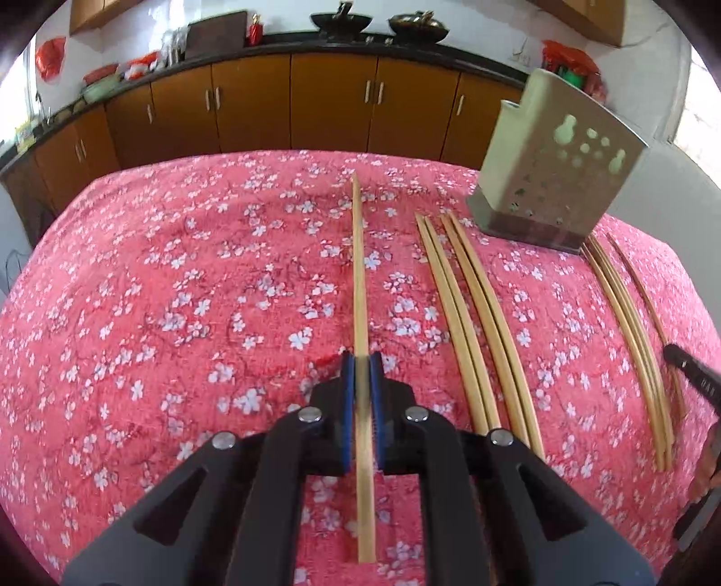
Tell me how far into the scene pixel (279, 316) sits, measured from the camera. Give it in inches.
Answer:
5.5 inches
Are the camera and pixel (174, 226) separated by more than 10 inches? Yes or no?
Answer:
no
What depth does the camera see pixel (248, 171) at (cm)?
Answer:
23.5 centimeters
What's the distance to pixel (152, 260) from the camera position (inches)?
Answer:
6.1 inches
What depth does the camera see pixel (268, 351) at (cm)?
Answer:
12.7 centimeters
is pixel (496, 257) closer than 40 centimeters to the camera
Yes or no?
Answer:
yes
